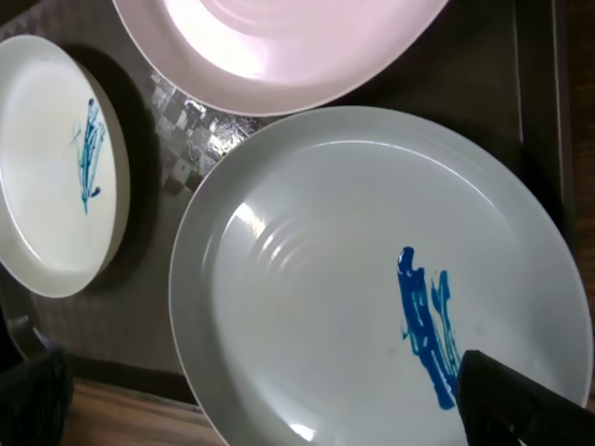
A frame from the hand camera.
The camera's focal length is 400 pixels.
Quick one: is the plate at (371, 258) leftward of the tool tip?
no
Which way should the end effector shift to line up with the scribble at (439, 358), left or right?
right
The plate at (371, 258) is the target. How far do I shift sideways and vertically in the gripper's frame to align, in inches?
right 1.9 and down 0.9
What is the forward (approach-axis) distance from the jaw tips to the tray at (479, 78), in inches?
3.8
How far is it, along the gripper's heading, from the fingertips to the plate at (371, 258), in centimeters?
9.1
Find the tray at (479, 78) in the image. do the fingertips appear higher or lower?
lower
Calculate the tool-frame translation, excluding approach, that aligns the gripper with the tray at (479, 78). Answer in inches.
right 3.3 and up 2.2
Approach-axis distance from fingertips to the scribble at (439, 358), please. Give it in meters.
0.064
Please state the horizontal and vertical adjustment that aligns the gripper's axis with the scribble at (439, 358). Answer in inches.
right 3.0 and down 2.3
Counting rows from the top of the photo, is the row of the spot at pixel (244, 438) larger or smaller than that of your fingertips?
larger
